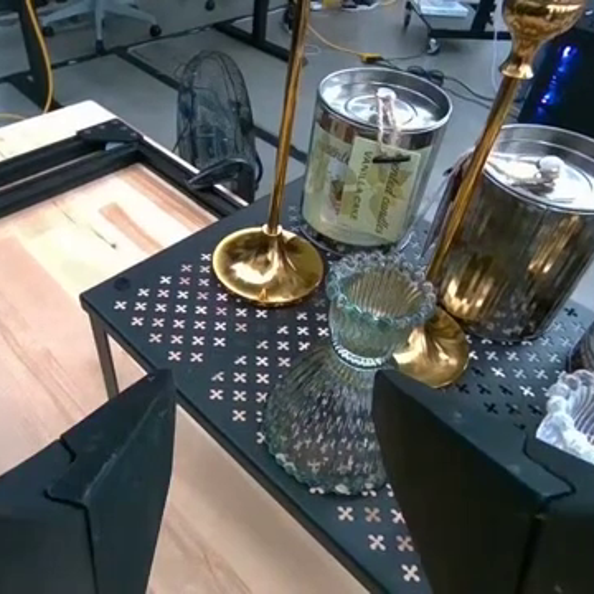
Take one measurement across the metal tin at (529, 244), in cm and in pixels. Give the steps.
Physical size ≈ 11.4 cm
Edges: (485, 335), (583, 135)
Size in the image = √((583 − 485)² + (335 − 135)²) = 223 px
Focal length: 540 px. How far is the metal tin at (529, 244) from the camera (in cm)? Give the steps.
Distance = focal length × physical size ÷ size in the image = 540 × 11.4 ÷ 223 = 27.6 cm
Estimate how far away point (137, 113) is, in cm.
258.6
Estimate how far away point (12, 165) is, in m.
0.62
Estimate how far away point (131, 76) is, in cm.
287.7
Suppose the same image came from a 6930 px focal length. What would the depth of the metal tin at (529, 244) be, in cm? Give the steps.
Distance = focal length × physical size ÷ size in the image = 6930 × 11.4 ÷ 223 = 354.3 cm
